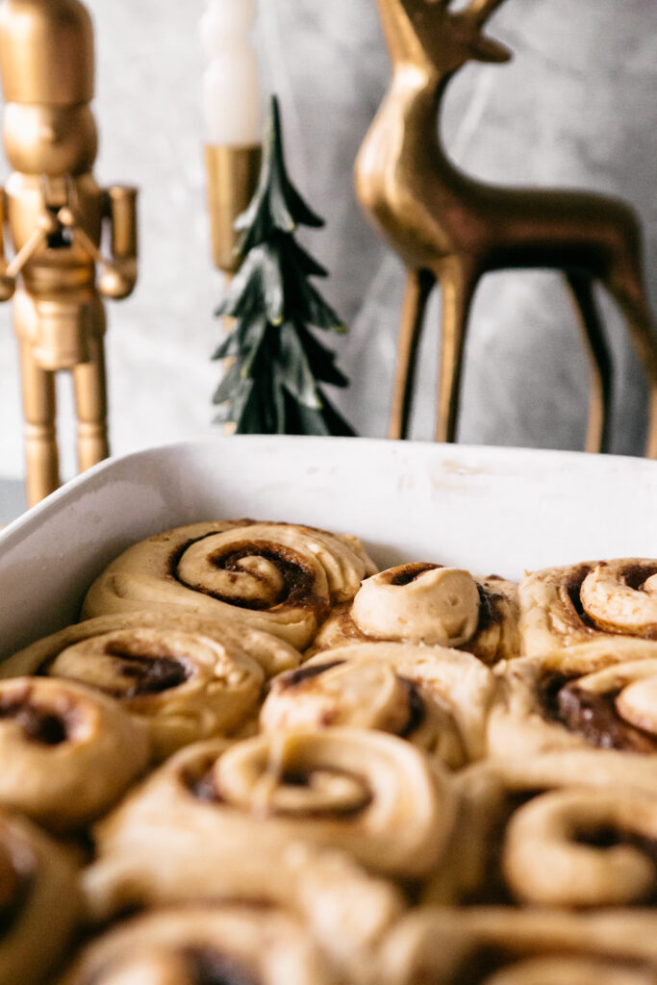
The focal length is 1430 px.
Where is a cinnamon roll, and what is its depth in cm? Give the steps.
Position in the image: (316, 795)
Endpoints: (100, 825), (452, 805)
Apparent size = √((452 − 100)² + (825 − 805)²) = 353 px
True size ≈ 8.2 cm
Distance = focal length × true size ÷ apparent size = 1430 × 8.2 ÷ 353 = 33.2 cm
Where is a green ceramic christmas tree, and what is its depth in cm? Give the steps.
Position in the image: (278, 316)
Endpoints: (272, 100), (281, 432)
Apparent size = √((281 − 272)² + (432 − 100)²) = 332 px
True size ≈ 12.8 cm
Distance = focal length × true size ÷ apparent size = 1430 × 12.8 ÷ 332 = 55.1 cm
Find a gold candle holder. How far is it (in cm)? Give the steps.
Position in the image: (230, 197)
Endpoints: (223, 272), (235, 147)
Apparent size = √((235 − 223)² + (272 − 147)²) = 126 px
True size ≈ 4.9 cm
Distance = focal length × true size ÷ apparent size = 1430 × 4.9 ÷ 126 = 55.6 cm
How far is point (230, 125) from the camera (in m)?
0.55
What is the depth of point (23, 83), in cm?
47.7
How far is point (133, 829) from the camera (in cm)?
33.1
